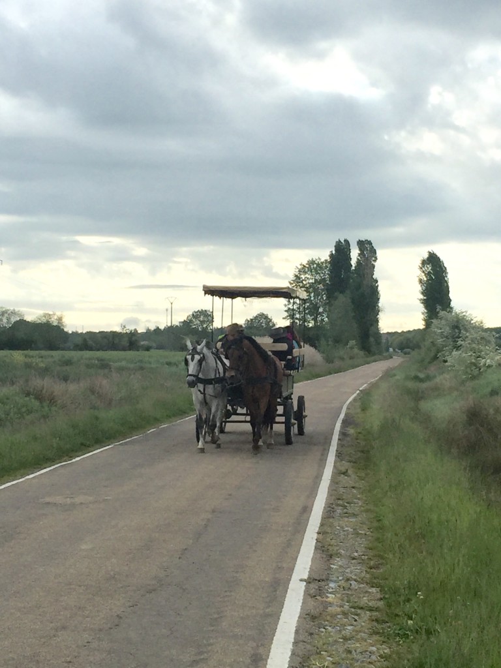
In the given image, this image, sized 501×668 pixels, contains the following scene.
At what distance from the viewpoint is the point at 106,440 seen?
67.4 ft

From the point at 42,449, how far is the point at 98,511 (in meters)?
6.38

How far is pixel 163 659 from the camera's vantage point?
591cm

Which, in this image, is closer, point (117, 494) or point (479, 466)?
point (117, 494)

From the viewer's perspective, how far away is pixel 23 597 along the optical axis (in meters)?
7.23

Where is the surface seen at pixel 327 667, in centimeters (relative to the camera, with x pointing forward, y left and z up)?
(592, -51, -220)

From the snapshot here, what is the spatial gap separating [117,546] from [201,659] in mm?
3330

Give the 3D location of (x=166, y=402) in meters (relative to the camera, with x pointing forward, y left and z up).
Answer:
(28.09, 2.64, -2.15)

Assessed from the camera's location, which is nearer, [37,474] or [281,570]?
[281,570]

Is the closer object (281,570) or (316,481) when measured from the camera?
(281,570)

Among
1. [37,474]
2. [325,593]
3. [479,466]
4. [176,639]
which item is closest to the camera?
[176,639]

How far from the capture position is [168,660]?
19.4 ft

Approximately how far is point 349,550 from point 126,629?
11.9 ft

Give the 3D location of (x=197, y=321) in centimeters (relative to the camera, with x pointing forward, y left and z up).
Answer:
(2638, 154, 35)

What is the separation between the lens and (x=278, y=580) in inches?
318

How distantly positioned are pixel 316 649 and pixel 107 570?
8.49 ft

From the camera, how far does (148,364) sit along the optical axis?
2650 inches

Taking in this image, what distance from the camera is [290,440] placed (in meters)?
19.4

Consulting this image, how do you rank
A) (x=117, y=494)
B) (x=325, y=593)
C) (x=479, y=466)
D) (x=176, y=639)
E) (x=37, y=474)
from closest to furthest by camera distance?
(x=176, y=639), (x=325, y=593), (x=117, y=494), (x=37, y=474), (x=479, y=466)

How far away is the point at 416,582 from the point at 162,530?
3342 mm

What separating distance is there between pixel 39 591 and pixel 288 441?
40.1 feet

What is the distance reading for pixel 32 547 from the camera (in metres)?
9.08

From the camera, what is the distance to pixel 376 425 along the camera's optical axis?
23562 millimetres
